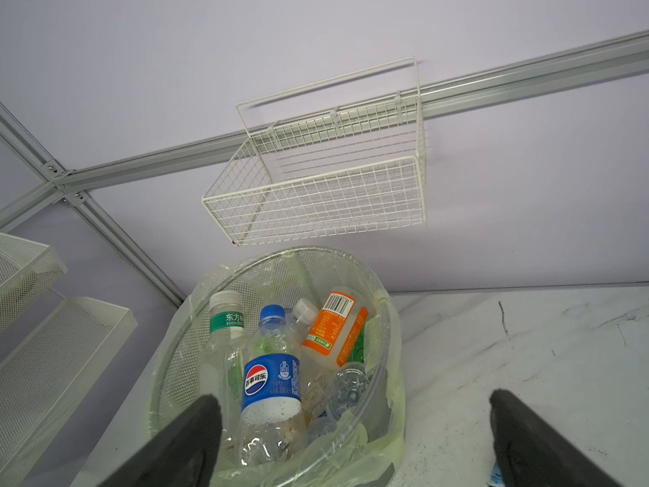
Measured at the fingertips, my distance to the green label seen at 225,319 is thirty centimetres.
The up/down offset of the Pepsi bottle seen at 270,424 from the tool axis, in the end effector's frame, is sixteen centimetres down.
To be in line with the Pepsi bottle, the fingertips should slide seven centimetres left.
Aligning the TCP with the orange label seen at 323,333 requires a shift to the left.
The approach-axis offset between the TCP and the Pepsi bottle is nine centimetres.
